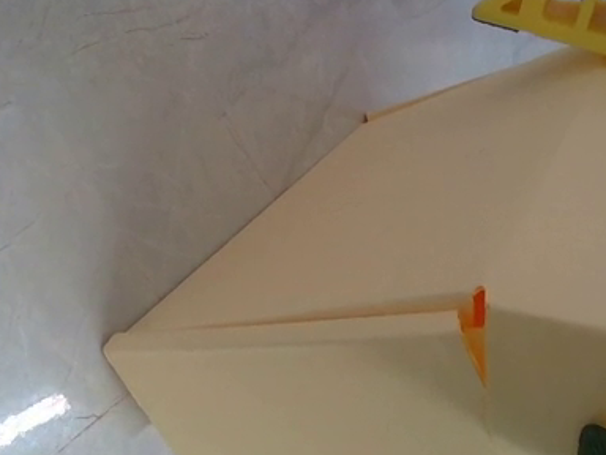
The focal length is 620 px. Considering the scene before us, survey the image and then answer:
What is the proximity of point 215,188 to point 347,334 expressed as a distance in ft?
0.28

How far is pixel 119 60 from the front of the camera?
152 mm

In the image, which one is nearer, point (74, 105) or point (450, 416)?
point (450, 416)

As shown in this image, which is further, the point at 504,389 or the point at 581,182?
the point at 581,182

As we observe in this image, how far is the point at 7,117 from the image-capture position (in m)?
0.13

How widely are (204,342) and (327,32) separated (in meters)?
0.14

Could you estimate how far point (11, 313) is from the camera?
13.5 centimetres

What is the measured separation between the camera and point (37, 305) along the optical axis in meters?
0.14

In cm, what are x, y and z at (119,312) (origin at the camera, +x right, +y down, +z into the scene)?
(-4.8, 2.2, 16.0)

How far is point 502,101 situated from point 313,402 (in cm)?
11.3

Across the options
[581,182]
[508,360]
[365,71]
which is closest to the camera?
[508,360]

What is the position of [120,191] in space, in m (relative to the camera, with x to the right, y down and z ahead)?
(-0.047, -0.009, 0.157)

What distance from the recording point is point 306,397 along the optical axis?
131 mm

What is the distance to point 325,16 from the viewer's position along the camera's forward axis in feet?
0.74

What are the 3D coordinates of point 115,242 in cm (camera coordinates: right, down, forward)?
(-4.8, 0.4, 15.7)

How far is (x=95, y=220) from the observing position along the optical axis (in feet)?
0.49

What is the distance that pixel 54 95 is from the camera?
138mm

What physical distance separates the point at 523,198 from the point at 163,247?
9.5cm

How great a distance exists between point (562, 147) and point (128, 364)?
11.5 cm

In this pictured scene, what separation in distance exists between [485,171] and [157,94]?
0.284 ft

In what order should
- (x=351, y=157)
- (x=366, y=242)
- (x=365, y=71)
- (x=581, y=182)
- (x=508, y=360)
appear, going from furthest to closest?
(x=365, y=71), (x=351, y=157), (x=366, y=242), (x=581, y=182), (x=508, y=360)

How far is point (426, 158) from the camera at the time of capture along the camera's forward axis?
0.591 ft
